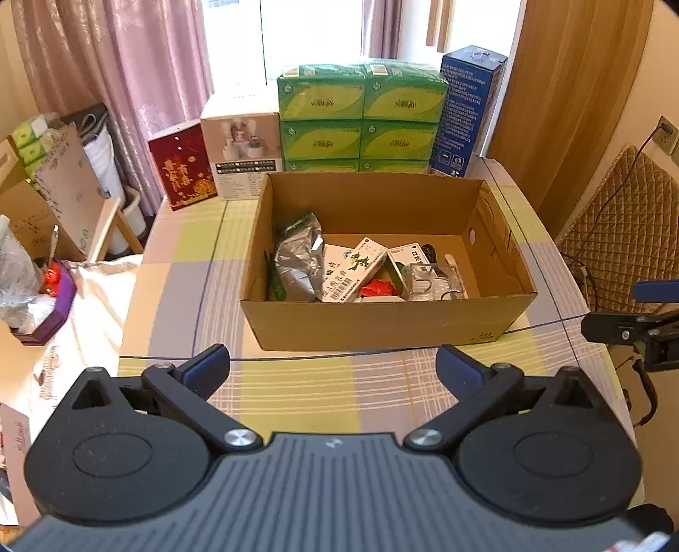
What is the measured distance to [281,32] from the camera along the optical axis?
3.712 feet

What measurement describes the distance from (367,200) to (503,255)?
21.0 cm

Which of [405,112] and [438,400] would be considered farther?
[405,112]

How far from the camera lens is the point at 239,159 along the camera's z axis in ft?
1.609

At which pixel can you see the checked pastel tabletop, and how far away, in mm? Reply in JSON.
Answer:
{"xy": [306, 395], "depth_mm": 363}

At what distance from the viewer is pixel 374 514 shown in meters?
0.040

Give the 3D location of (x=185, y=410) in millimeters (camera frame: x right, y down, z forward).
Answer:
(-37, 35, 68)

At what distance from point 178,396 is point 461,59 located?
1.792 feet

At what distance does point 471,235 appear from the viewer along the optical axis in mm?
488

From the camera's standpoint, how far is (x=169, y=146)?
1.430ft

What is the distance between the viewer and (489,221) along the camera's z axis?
16.30 inches

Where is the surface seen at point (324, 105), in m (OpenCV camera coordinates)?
(-0.017, -0.241, 0.431)

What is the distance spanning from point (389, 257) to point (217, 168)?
0.322 metres

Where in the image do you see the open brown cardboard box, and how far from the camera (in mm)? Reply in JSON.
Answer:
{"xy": [382, 314], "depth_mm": 318}

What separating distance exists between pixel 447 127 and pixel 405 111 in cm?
9.7

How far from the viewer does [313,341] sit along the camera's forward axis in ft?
1.207

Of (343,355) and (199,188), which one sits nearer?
(343,355)

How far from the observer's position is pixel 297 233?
44.7 cm

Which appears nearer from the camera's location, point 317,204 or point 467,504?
point 467,504
